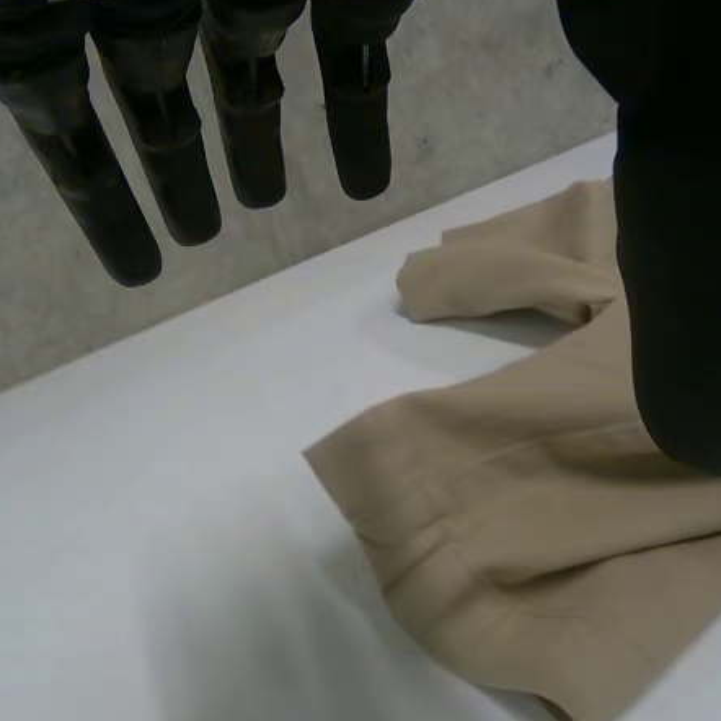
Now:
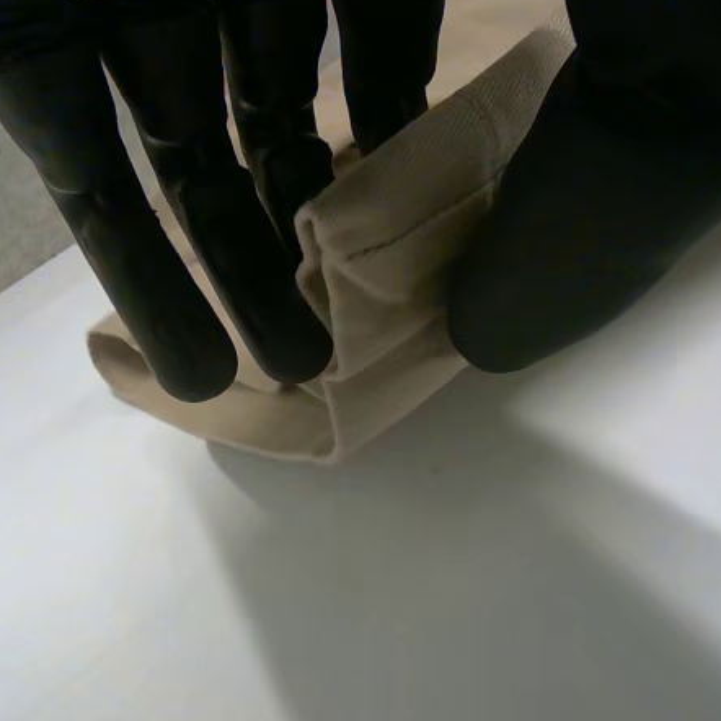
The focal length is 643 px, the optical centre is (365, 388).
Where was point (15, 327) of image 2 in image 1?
[63, 412]
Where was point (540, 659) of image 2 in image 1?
out of view
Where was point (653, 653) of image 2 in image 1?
out of view
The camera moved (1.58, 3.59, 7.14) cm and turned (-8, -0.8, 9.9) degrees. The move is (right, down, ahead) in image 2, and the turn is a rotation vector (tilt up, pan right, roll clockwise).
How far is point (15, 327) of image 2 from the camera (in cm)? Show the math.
Match in image 1: (63, 412)
Lens distortion: small
With the camera's turn undone = (63, 412) rotated by (8, 0.8, -9.9) degrees = (75, 373)
Disparity in x = 75 - 15 = 60 px
Pixels from centre = 75 - 365 = -290 px
Depth = (focal length · move right - pixels from centre · move ahead) / disparity = (643 · 1.58 - (-290) · 7.14) / 60 = (1015.94 - (-2070.6)) / 60 = 3086.54 / 60 = 51.4 cm
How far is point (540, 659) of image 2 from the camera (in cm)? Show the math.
Match in image 1: out of view, so can't triangulate
Depth ≈ 20.0 cm
